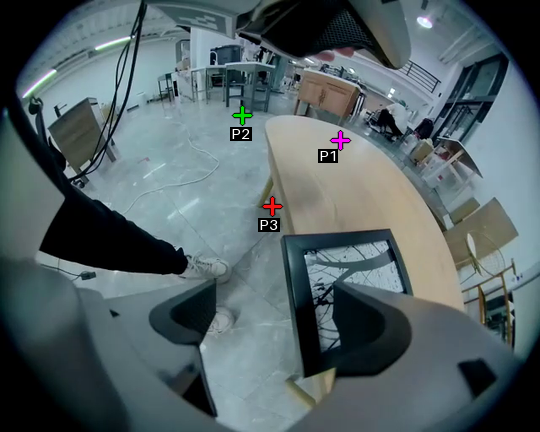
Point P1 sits 329 millimeters from the camera.
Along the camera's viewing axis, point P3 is 748 millimeters out.
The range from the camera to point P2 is 1600 millimeters.
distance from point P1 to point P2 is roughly 1976 millimeters
